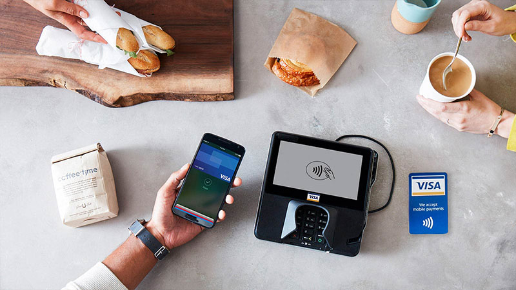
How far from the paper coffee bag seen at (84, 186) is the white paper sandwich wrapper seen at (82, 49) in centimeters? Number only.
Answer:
22.0
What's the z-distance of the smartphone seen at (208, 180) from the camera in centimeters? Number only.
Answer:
79.6
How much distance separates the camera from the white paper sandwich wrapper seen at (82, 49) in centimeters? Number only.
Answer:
82.0
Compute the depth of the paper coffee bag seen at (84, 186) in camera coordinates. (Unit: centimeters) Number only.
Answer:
80.2
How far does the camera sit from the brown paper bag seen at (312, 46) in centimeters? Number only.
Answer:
85.3
